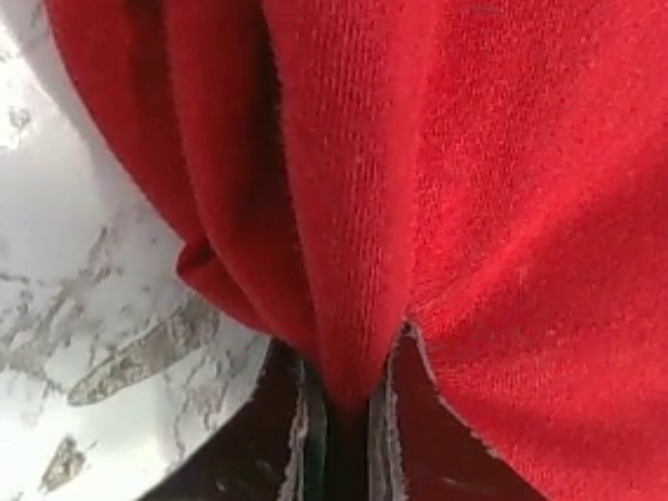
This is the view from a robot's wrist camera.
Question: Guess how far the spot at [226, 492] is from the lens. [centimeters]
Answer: 8.2

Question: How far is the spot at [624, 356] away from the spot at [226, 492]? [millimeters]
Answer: 119

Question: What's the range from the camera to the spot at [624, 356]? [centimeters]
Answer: 18.1

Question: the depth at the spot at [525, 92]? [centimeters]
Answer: 15.2

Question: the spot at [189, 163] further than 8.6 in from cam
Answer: no

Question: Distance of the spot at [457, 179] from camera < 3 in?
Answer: no

